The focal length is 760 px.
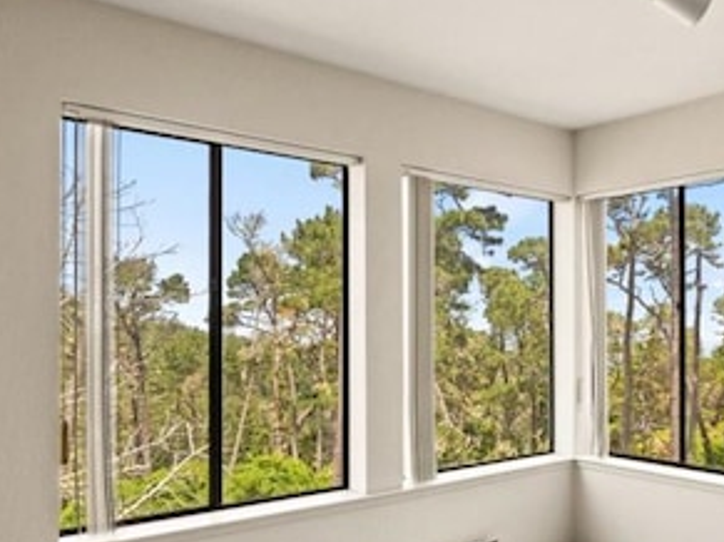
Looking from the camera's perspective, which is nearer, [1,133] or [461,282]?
[1,133]

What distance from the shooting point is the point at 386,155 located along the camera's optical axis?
368 cm

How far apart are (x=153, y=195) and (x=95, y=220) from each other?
483 millimetres

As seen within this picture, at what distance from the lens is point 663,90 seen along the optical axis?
3623mm

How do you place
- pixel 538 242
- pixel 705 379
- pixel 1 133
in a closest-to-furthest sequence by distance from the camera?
pixel 1 133, pixel 705 379, pixel 538 242

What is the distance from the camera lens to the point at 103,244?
9.77 ft

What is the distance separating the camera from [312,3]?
2885 mm

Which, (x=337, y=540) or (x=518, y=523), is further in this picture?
(x=518, y=523)

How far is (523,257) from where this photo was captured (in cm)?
471

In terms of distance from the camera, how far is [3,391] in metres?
2.74

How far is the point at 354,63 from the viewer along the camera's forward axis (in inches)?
138

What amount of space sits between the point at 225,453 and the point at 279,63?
174 cm

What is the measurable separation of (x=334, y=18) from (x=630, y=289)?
2453mm

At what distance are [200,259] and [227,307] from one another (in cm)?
31

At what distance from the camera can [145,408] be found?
350cm

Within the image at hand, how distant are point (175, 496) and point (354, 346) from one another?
1.00m

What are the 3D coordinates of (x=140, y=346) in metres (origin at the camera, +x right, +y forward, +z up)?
(-0.94, 3.47, -0.34)

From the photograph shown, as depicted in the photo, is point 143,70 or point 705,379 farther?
point 705,379

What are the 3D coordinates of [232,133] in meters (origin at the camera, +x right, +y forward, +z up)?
(-0.51, 3.26, 0.56)

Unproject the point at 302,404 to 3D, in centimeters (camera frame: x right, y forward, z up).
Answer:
(-29, 400, -70)

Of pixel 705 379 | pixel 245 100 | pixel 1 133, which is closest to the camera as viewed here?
pixel 1 133

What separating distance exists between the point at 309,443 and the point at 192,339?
2.94 feet

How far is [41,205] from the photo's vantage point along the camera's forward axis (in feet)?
9.36
